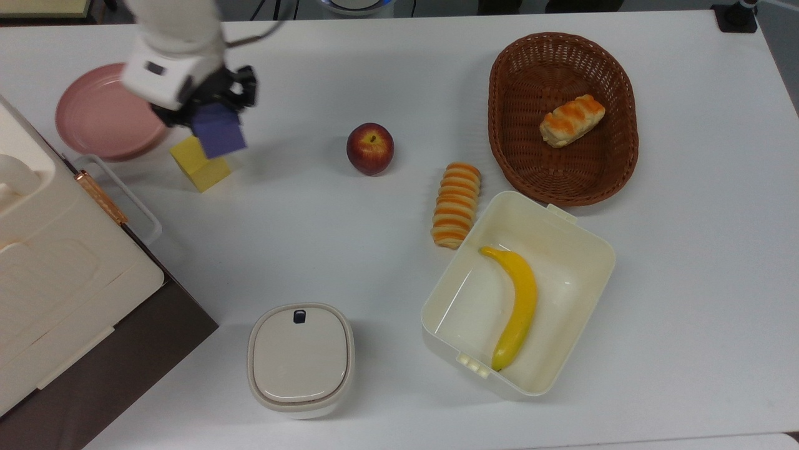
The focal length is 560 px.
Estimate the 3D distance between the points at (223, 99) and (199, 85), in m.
0.075
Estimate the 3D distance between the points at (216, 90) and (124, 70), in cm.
11.3
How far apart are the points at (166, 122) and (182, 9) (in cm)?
24.1
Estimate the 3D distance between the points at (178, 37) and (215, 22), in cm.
4.5
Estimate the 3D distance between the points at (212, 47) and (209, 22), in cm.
3.2
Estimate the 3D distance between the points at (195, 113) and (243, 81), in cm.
7.7
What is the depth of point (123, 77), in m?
0.597
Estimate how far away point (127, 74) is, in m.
0.597
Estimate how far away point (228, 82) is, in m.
0.718
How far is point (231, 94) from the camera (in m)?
0.764
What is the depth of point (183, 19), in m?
0.551
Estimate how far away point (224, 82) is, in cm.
69.3
